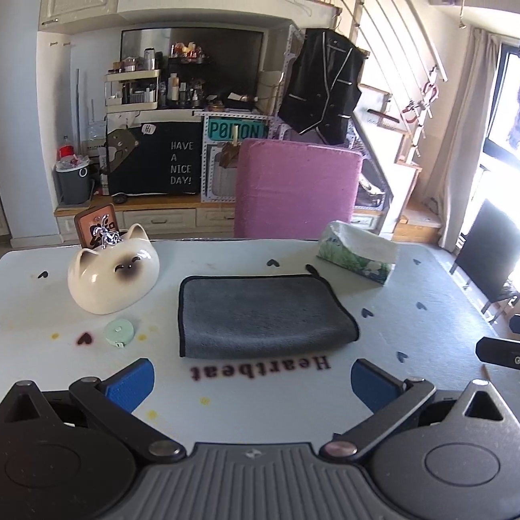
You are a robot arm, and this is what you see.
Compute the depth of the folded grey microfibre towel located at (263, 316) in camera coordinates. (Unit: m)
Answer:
About 0.512m
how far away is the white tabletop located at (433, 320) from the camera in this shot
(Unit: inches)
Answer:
About 22.5in
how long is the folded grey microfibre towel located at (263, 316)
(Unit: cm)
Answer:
About 30.0cm
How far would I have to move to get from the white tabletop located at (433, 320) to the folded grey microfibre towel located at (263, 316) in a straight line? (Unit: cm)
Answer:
About 38.7cm
